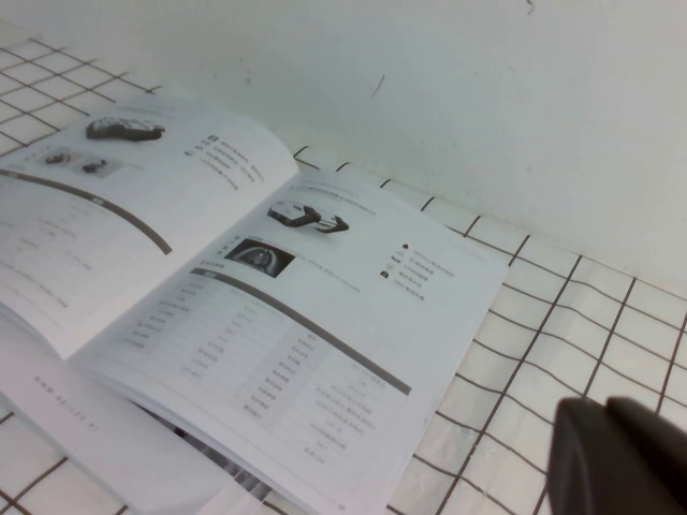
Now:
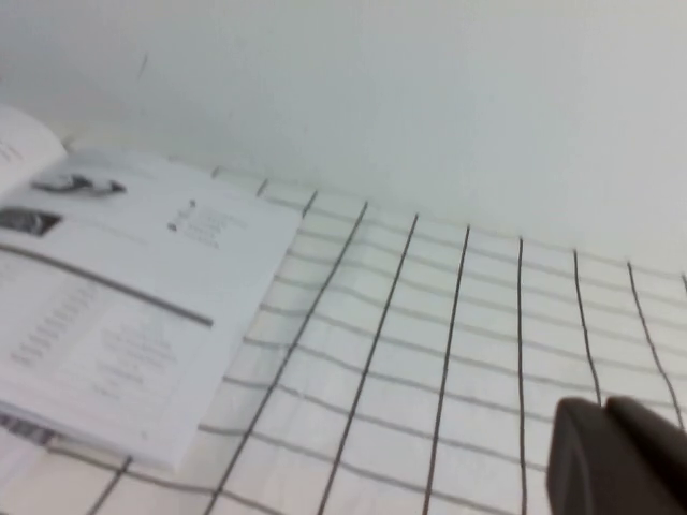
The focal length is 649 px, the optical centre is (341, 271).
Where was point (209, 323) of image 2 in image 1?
[407, 391]
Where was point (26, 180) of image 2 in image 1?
[264, 205]
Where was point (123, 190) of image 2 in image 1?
[346, 227]
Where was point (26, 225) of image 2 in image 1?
[263, 263]
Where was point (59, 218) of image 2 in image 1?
[290, 256]
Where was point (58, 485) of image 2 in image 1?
out of view
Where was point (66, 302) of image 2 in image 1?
[289, 353]
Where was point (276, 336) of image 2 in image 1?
[467, 415]
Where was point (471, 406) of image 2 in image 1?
out of view
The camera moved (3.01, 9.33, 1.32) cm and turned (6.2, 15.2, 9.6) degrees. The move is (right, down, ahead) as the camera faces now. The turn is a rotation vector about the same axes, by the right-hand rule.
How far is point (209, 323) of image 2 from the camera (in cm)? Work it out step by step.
Same point in image 1: (407, 391)
Lens distortion: small
Corrected for the turn = (407, 391) rotated by (-6.2, -15.2, -9.6) degrees = (260, 468)
Parallax in y = 468 - 323 = 145 px
Pixels from centre = 468 - 271 = 197 px
Depth = (focal length × move down - pixels from centre × move ahead) / parallax = (649 × 9.33 - 197 × 1.32) / 145 = (6055.17 - 260.04) / 145 = 5795.13 / 145 = 40.0 cm
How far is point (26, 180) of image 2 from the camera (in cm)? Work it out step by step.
Same point in image 1: (264, 205)
Lens distortion: small
Corrected for the turn = (264, 205) rotated by (-6.2, -15.2, -9.6) degrees = (76, 303)
Parallax in y = 303 - 180 = 123 px
Pixels from centre = 303 - 271 = 32 px
Depth = (focal length × move down - pixels from centre × move ahead) / parallax = (649 × 9.33 - 32 × 1.32) / 123 = (6055.17 - 42.24) / 123 = 6012.93 / 123 = 48.9 cm
